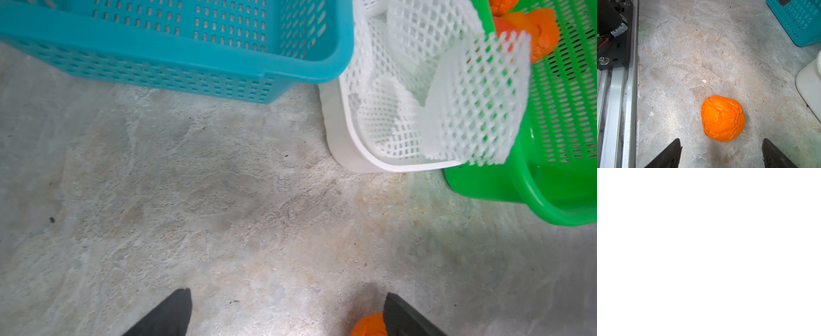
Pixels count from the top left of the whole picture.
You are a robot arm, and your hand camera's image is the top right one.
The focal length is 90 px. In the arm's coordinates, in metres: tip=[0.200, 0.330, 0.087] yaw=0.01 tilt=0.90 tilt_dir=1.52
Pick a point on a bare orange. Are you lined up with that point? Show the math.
Bare orange: at (722, 118)
Where the gripper would land if lowered straight down: (718, 141)
Gap right in the image ≈ 0.003 m
Gap up in the image ≈ 0.024 m
Image right, in the arm's axes = (cos(yaw), sin(yaw)) = (cos(0.01), sin(0.01)) = (1.000, 0.010)
Image up, in the arm's axes = (-sin(yaw), cos(yaw)) = (-0.010, 1.000)
Move = gap right * image right + gap up * image up = 0.003 * (1.000, 0.010) + 0.024 * (-0.010, 1.000) = (0.003, 0.024) m
Goal = tip + move = (0.200, 0.330) + (0.003, 0.024) = (0.203, 0.354) m
Distance to move = sqrt(0.003^2 + 0.024^2) = 0.024 m
Lined up (within 0.02 m)? 0.024 >= 0.02, so no
